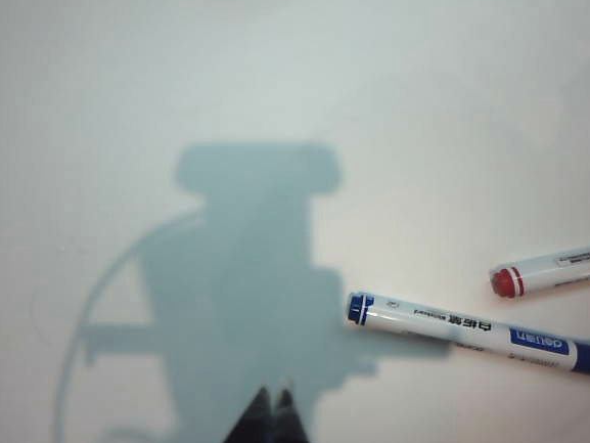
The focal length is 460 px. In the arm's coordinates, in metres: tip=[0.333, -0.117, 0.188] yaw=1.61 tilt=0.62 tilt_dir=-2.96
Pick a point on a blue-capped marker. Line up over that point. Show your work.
Blue-capped marker: at (372, 311)
Spot straight below the gripper: (328, 324)
Error right in the image ~ 0.023 m
Error up in the image ~ 0.009 m
Image right, in the arm's axes = (cos(yaw), sin(yaw)) = (cos(1.61), sin(1.61)) = (-0.039, 0.999)
Image up, in the arm's axes = (-sin(yaw), cos(yaw)) = (-0.999, -0.039)
Move = error right * image right + error up * image up = 0.023 * (-0.039, 0.999) + 0.009 * (-0.999, -0.039) = (-0.010, 0.023) m
New position = tip + move = (0.333, -0.117) + (-0.010, 0.023) = (0.323, -0.094) m
Length of the move = sqrt((-0.010)**2 + 0.023**2) = 0.025 m
Already lined up (within 0.02 m)? 0.025 >= 0.02, so no
